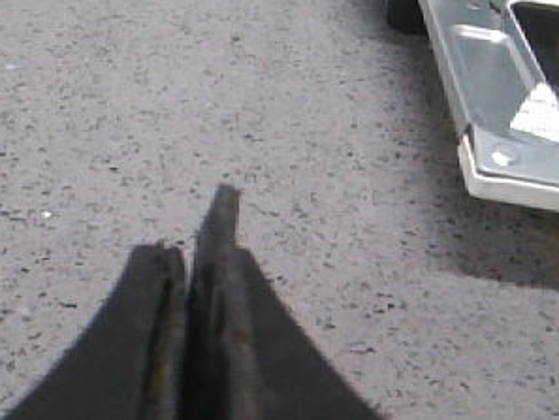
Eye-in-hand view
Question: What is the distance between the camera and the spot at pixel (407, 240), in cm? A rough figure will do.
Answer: 27 cm from the camera.

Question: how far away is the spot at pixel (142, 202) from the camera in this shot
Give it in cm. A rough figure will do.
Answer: Approximately 26 cm.

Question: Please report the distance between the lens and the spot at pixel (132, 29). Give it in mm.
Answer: Approximately 350 mm.

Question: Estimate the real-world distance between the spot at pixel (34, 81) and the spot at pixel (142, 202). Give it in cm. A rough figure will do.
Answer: The distance is about 7 cm.

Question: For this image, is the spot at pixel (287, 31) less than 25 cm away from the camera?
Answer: No.

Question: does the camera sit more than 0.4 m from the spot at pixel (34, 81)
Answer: No.

